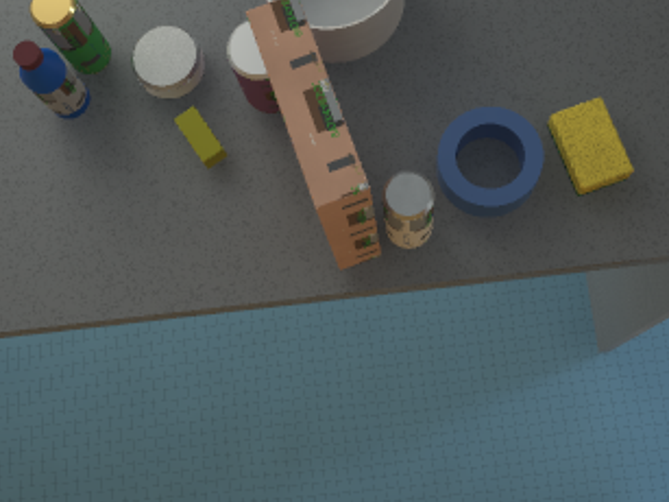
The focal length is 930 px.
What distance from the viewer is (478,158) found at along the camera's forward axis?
1086 mm

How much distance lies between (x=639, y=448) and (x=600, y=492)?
12.0 centimetres

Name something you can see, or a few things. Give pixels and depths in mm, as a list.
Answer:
- block (201, 138): 1092 mm
- bottle (51, 79): 1045 mm
- can (408, 208): 941 mm

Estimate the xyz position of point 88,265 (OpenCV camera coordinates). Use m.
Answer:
(-0.293, 0.017, 1.098)

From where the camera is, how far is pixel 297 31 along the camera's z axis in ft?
2.776

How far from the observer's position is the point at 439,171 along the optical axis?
104.6 centimetres

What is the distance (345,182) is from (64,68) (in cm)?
43.2

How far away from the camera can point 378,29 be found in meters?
1.077

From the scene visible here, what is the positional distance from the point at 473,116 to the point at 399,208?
17.5cm

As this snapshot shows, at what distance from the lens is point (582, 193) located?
105.4cm

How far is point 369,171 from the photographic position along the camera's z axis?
1094 millimetres

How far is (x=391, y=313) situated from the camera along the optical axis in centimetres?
200.6

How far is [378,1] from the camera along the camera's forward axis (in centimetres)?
113.6

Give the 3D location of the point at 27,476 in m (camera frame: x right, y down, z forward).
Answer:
(-0.666, 0.489, 1.995)

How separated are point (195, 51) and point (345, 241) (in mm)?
329
